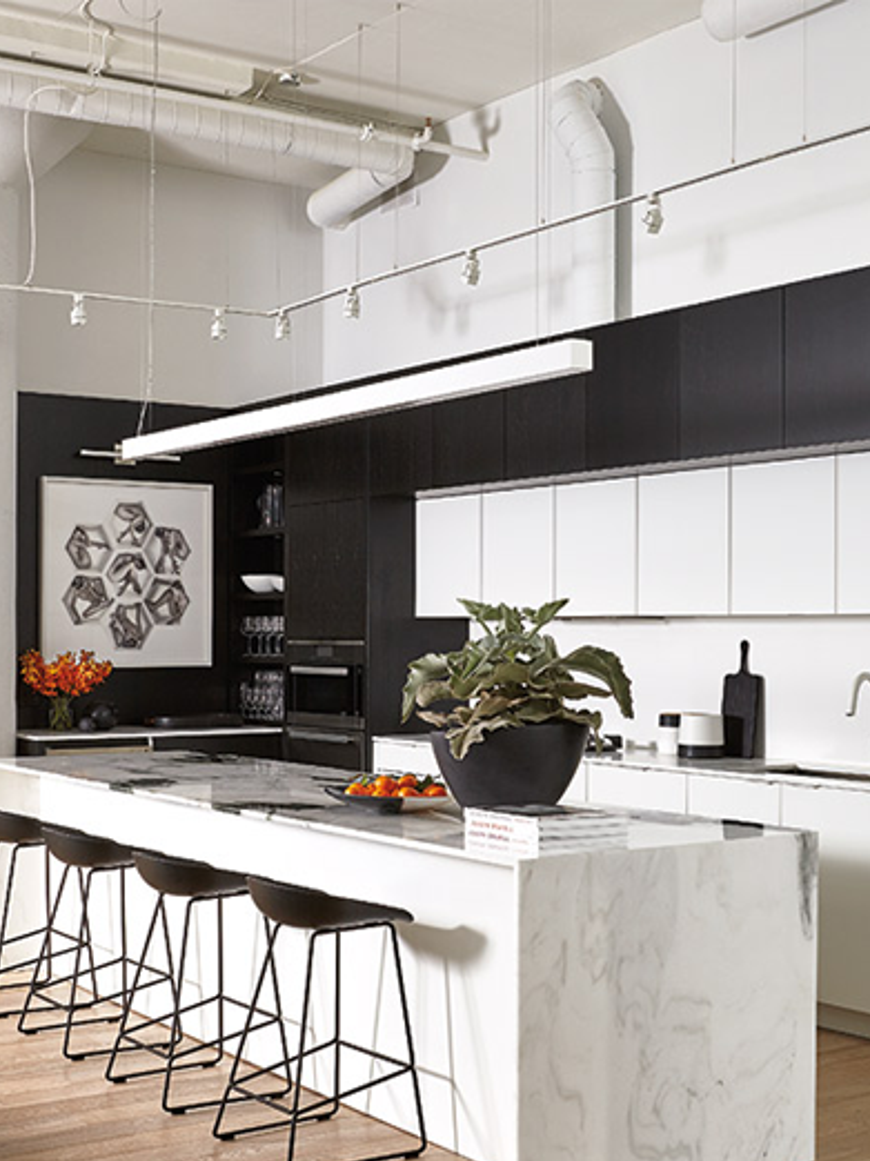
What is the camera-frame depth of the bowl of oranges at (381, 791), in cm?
516.4
